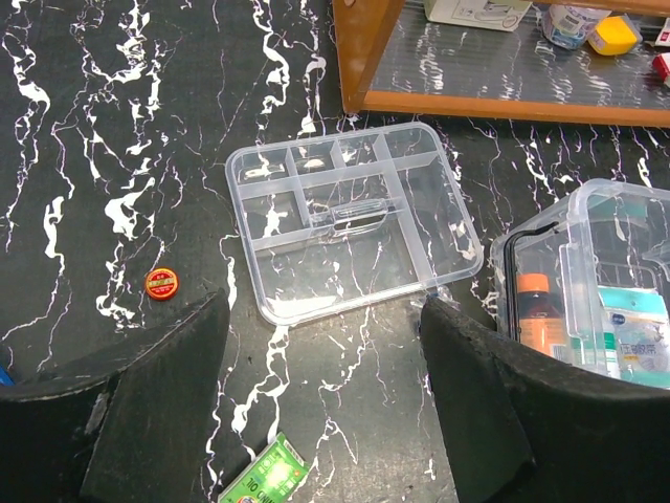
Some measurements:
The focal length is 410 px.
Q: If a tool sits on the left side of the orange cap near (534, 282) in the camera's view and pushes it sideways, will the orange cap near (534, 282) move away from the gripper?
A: yes
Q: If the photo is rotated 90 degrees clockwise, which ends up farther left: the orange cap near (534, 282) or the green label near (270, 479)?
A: the green label
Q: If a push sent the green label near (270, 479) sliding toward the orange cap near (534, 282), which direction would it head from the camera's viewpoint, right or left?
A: right
